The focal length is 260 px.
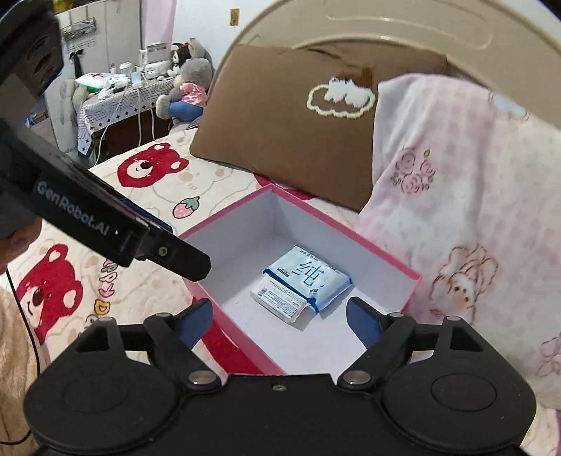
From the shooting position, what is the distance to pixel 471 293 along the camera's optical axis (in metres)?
0.285

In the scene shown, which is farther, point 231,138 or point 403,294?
point 231,138

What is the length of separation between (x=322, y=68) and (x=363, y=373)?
592 mm

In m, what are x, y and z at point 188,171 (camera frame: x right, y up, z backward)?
(-0.251, 0.197, -0.678)

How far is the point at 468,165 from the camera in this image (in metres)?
0.278

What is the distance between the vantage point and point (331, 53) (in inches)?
18.14

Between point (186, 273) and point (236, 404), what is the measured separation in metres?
0.107

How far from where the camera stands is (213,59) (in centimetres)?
104.7

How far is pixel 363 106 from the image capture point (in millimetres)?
410

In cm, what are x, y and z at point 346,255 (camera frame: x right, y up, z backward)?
(10.3, -2.0, -38.5)

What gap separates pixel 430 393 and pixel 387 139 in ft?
1.356

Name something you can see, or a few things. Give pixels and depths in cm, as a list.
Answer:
- smaller white pack [278,298]: 38.0 cm
- pink box [412,280]: 30.6 cm
- blue-and-white tissue pack [308,277]: 40.7 cm
- cluttered table [115,98]: 94.3 cm

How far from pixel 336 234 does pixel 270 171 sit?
29.3 cm

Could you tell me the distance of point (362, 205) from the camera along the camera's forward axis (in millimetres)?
494

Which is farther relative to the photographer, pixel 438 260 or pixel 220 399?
pixel 438 260

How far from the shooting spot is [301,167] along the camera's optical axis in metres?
0.541

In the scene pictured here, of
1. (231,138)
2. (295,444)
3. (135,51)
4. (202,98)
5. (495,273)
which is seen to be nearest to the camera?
(295,444)

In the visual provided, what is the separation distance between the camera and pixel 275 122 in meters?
0.549
